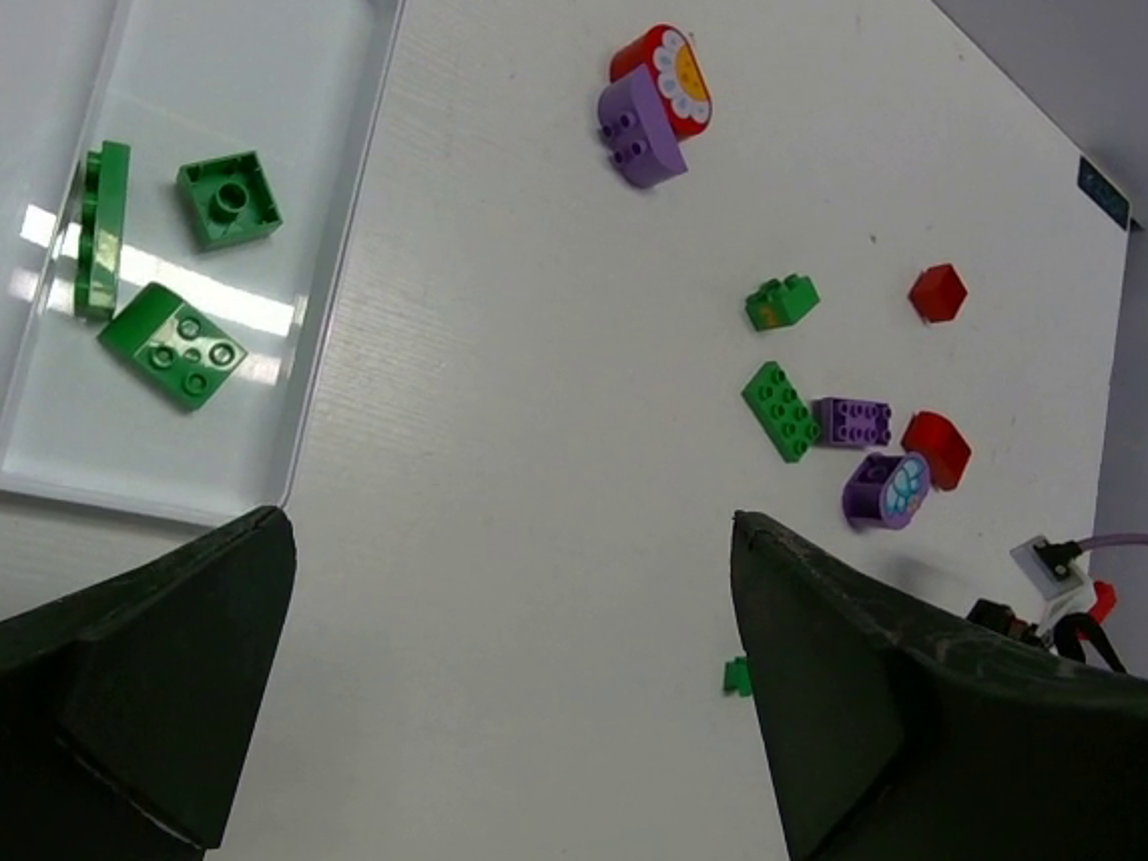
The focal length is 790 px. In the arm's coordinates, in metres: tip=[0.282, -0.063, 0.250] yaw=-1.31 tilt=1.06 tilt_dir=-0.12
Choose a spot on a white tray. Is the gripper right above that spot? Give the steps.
White tray: at (171, 61)
Where the gripper would land: (232, 505)
Offset right in the picture ≈ -0.032 m
Offset up in the picture ≈ 0.191 m
Picture right, in the arm's axes = (cos(yaw), sin(yaw)) = (cos(-1.31), sin(-1.31)) = (0.258, -0.966)
Picture up, in the arm's axes = (-sin(yaw), cos(yaw)) = (0.966, 0.258)
Move = offset right × picture right + offset up × picture up = -0.032 × (0.258, -0.966) + 0.191 × (0.966, 0.258) = (0.176, 0.080) m
New position = tip + move = (0.282, -0.063) + (0.176, 0.080) = (0.458, 0.017) m
Distance to move = √(0.176² + 0.080²) = 0.193 m
Lined up (within 0.02 m)? 0.193 ≥ 0.02, so no
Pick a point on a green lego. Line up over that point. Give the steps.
Green lego: at (161, 336)
Where the gripper would land: (232, 505)
Offset right in the picture ≈ -0.033 m
Offset up in the picture ≈ 0.069 m
Picture right, in the arm's axes = (cos(yaw), sin(yaw)) = (cos(-1.31), sin(-1.31)) = (0.258, -0.966)
Picture up, in the arm's axes = (-sin(yaw), cos(yaw)) = (0.966, 0.258)
Move = offset right × picture right + offset up × picture up = -0.033 × (0.258, -0.966) + 0.069 × (0.966, 0.258) = (0.058, 0.050) m
New position = tip + move = (0.282, -0.063) + (0.058, 0.050) = (0.340, -0.013) m
Distance to move = √(0.058² + 0.050²) = 0.077 m
Lined up to begin with (within 0.02 m)? 0.077 ≥ 0.02, so no
